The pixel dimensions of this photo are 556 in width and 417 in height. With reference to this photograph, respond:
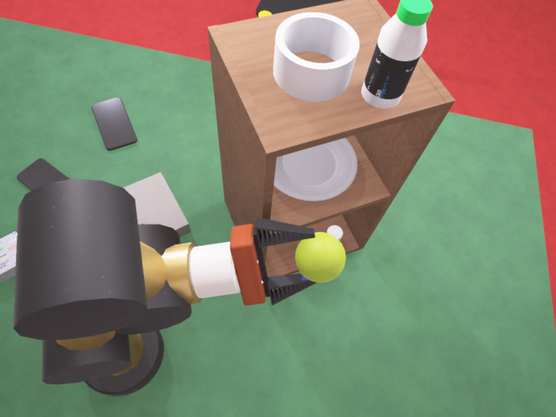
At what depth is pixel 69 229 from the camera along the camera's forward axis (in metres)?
0.345

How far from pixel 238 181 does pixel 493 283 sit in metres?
0.589

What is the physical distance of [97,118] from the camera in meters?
0.981

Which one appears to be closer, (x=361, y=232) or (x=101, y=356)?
(x=101, y=356)

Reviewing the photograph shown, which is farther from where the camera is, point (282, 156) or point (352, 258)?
point (352, 258)

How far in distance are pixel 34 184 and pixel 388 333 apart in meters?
0.806

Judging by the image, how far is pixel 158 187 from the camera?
0.861m

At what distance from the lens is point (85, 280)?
32.7 centimetres

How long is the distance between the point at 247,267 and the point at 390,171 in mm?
286

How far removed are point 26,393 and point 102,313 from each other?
49.2 cm

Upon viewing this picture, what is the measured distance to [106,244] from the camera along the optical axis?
35.1cm

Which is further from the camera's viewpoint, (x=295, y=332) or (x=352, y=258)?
(x=352, y=258)

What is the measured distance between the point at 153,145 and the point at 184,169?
0.339ft

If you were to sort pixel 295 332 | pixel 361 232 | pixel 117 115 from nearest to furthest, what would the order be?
pixel 295 332, pixel 361 232, pixel 117 115

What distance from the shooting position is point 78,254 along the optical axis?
0.335 metres

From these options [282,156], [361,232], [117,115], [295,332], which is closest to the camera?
[282,156]

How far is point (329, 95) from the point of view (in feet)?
1.523

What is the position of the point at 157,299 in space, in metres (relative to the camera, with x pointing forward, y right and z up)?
(0.494, -0.147, -0.111)

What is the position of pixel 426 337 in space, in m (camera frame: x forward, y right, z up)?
(0.786, 0.288, -0.250)

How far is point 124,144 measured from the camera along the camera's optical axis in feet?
3.119

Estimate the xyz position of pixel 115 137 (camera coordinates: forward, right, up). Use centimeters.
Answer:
(95.8, -38.5, 16.8)

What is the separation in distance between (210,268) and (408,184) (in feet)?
1.985

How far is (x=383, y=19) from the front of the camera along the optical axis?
548 mm
